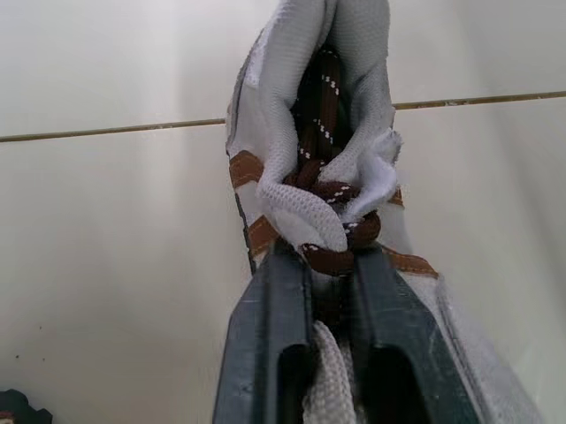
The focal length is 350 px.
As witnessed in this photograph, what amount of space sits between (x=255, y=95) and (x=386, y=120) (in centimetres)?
3.4

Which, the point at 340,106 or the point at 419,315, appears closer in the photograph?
the point at 419,315

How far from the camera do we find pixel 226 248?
4.38 inches

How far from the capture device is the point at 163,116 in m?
0.133

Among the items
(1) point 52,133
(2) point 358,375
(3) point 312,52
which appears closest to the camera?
(2) point 358,375

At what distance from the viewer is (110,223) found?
0.374 ft

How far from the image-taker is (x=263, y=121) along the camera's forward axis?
0.289 feet

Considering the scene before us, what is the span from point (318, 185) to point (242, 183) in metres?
0.033

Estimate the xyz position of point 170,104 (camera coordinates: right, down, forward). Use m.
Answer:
(-0.045, -0.041, 0.135)

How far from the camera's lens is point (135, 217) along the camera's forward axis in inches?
4.51

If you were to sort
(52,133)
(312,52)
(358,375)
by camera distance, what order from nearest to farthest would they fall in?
(358,375) → (312,52) → (52,133)

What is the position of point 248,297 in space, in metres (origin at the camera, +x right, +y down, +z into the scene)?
(-0.007, 0.017, 0.067)

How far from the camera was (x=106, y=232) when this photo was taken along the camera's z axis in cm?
11.3

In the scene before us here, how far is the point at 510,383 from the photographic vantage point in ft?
0.219

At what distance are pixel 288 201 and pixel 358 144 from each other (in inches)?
0.98

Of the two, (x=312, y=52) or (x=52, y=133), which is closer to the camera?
(x=312, y=52)

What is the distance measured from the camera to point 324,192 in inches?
3.11

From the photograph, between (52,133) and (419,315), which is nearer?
(419,315)

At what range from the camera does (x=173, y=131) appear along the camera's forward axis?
0.404ft

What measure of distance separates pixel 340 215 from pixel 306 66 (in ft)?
0.132

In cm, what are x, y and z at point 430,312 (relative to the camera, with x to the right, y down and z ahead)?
(2.8, 2.0, 6.8)

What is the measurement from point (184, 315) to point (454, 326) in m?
0.075

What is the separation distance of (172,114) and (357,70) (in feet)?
0.247
